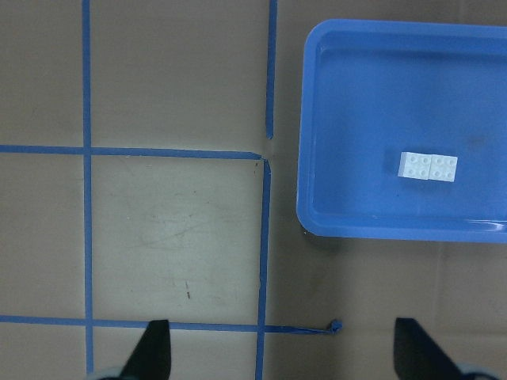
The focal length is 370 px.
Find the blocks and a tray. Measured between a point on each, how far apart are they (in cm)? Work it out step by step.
Blocks: at (428, 166), depth ~ 46.5 cm
Tray: at (317, 222), depth ~ 46.7 cm
Difference in the image plane ~ 15.8 cm
Depth difference = 46.7 - 46.5 = 0.2 cm
Straight-line distance = sqrt(difference in the image plane**2 + depth difference**2) = sqrt(15.8**2 + 0.2**2) = 15.8 cm
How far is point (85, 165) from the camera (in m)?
0.490
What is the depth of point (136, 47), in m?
0.474
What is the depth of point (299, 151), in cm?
45.6
